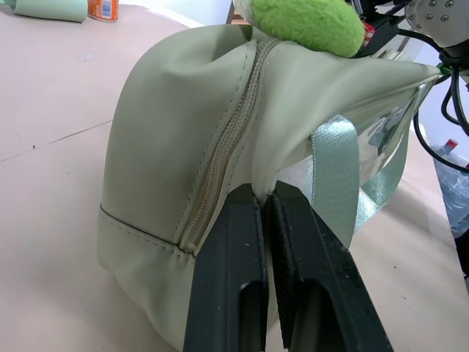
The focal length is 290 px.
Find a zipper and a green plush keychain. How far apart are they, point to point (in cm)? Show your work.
Zipper: pixel (207, 199), depth ~ 11.4 cm
Green plush keychain: pixel (319, 25), depth ~ 11.3 cm
Difference across the image ~ 8.2 cm
Depth difference = 11.4 - 11.3 = 0.1 cm
Straight-line distance = sqrt(difference across the image**2 + depth difference**2) = sqrt(8.2**2 + 0.1**2) = 8.2 cm
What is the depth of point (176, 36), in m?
0.120
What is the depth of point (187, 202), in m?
0.117
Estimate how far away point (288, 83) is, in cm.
10.4
